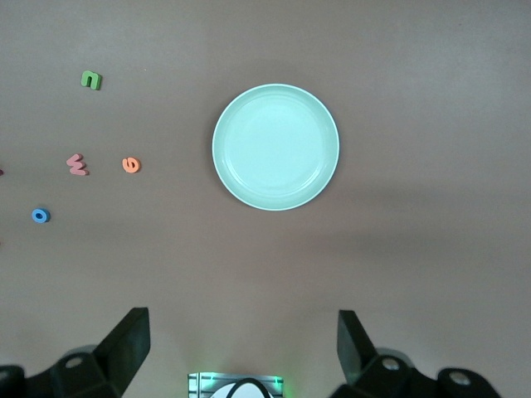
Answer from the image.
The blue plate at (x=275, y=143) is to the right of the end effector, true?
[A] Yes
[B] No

A

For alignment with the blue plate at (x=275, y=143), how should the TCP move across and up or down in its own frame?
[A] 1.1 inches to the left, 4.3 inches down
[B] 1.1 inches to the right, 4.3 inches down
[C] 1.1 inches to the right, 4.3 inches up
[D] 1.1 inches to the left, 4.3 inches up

C

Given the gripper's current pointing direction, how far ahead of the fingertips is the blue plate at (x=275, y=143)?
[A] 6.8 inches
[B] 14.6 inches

B

